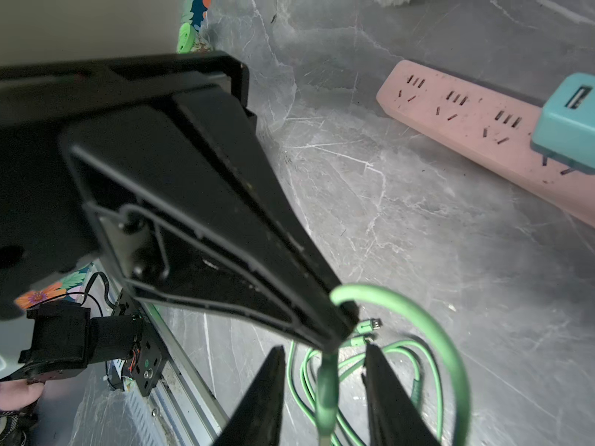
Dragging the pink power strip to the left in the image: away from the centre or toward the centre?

Toward the centre.

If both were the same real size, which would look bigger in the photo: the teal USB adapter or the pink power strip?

The teal USB adapter.

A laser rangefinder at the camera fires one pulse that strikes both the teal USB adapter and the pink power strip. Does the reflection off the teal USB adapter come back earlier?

Yes.

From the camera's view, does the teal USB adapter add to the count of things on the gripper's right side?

Yes.

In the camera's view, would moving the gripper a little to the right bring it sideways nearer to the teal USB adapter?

Yes.

